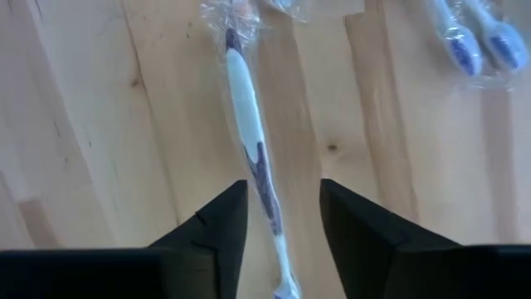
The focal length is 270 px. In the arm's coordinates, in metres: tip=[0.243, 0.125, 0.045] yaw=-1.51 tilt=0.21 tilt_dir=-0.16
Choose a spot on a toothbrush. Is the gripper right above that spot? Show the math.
Toothbrush: pixel (502, 36)
Spot straight below the gripper: (277, 164)
Error right in the picture: about 0.128 m
Error up in the picture: about 0.074 m
Picture right, in the arm's axes = (cos(yaw), sin(yaw)) = (cos(-1.51), sin(-1.51)) = (0.061, -0.998)
Picture up, in the arm's axes = (-sin(yaw), cos(yaw)) = (0.998, 0.061)
Move = error right * picture right + error up * picture up = 0.128 * (0.061, -0.998) + 0.074 * (0.998, 0.061) = (0.082, -0.123) m
New position = tip + move = (0.243, 0.125) + (0.082, -0.123) = (0.325, 0.002) m
Distance to move = sqrt(0.082^2 + (-0.123)^2) = 0.148 m
Lined up (within 0.02 m)? 0.148 >= 0.02, so no
